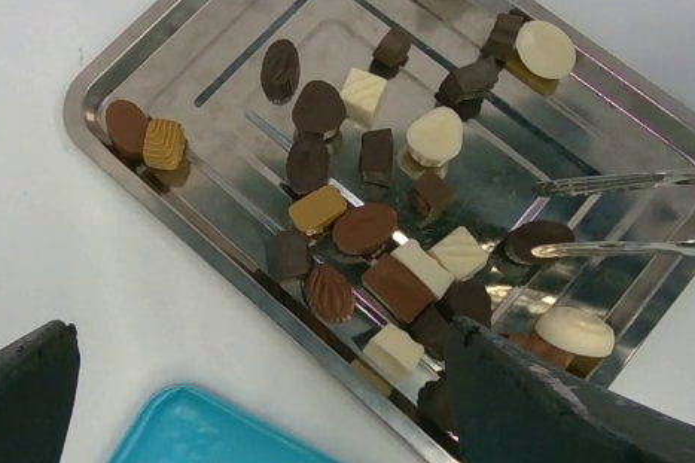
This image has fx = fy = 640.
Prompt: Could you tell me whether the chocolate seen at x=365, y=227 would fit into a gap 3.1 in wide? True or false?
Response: true

